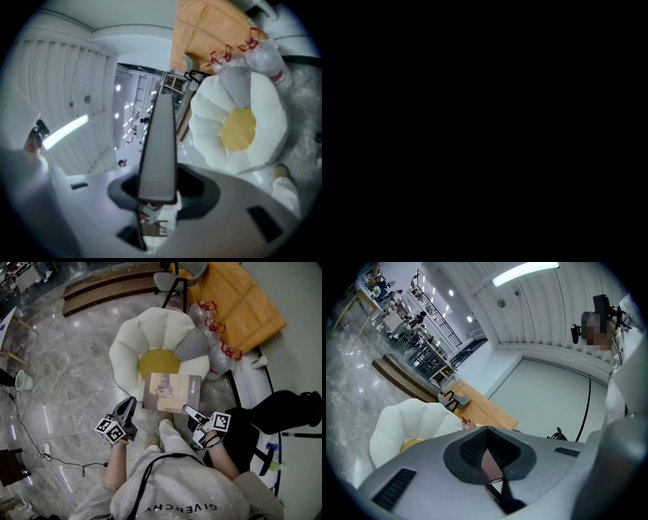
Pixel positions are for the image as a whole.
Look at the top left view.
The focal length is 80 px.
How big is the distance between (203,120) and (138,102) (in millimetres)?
7167

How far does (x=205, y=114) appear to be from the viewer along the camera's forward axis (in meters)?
0.672

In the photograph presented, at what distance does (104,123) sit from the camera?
2439 millimetres

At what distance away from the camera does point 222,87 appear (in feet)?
1.506

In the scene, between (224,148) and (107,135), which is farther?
(107,135)

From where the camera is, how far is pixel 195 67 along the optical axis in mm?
815

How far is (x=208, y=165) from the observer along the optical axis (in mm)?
559

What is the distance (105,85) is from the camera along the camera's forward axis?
1.870 metres

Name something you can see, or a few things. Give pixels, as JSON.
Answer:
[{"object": "book", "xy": [158, 151]}, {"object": "seat", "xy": [261, 100]}]

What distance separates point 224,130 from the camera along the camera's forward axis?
0.563 meters

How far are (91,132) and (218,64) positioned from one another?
322.5 centimetres

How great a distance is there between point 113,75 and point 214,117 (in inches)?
107.88

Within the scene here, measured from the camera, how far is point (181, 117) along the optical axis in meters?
2.075

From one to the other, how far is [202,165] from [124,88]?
293.16 inches

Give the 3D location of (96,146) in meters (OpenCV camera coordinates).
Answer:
(-2.445, 0.734, 2.233)

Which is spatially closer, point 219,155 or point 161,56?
point 219,155

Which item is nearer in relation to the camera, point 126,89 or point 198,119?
point 198,119

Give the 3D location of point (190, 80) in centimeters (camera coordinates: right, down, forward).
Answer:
(52.2, -87.3, 127.4)
